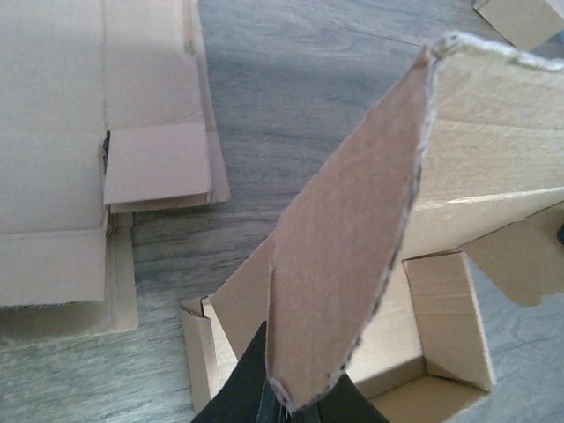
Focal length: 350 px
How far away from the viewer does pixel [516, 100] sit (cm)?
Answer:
6.2 cm.
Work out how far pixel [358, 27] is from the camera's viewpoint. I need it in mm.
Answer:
363 mm.
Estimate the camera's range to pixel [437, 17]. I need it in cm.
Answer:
43.9 cm.
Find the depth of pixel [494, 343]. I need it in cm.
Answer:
30.5 cm.
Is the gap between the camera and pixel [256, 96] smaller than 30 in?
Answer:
Yes.
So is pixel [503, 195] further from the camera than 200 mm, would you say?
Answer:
No.
